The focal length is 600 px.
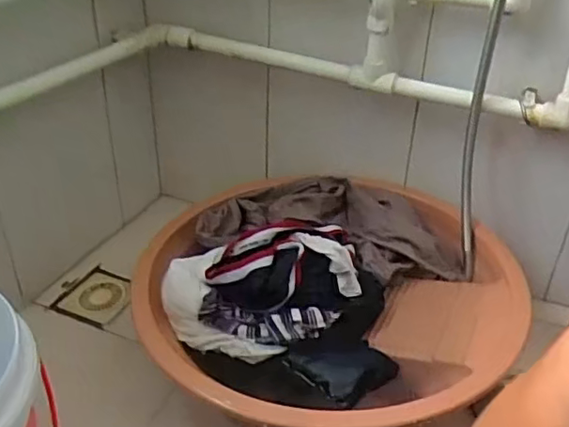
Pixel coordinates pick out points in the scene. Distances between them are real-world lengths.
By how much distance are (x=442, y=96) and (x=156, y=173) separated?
1.985 feet

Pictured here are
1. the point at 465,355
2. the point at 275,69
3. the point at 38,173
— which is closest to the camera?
the point at 465,355

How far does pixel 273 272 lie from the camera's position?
71.2 centimetres

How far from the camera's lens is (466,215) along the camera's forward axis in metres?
0.819

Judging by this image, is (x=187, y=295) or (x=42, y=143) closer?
(x=187, y=295)

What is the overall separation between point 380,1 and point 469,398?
1.651 feet

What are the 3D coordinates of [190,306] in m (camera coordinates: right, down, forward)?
(-0.113, 0.111, 0.713)

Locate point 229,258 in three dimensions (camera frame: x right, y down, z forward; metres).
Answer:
(-0.067, 0.055, 0.733)

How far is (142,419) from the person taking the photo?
79.7 cm

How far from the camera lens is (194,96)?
106.4 centimetres

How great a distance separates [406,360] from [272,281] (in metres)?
0.178

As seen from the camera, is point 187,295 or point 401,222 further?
point 401,222

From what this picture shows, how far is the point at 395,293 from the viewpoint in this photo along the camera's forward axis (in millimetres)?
780

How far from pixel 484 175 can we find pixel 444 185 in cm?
17.5

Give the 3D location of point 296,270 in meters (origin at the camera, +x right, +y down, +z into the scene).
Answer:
(0.014, 0.067, 0.706)

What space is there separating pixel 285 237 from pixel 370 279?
13.3 cm

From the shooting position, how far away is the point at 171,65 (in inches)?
40.29

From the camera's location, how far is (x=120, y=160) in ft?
3.725

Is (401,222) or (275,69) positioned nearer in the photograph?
(401,222)

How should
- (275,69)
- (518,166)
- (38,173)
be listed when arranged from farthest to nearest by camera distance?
(38,173)
(275,69)
(518,166)

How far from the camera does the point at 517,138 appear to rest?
2.571 feet

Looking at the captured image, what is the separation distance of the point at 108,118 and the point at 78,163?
103 mm

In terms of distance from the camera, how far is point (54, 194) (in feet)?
3.524
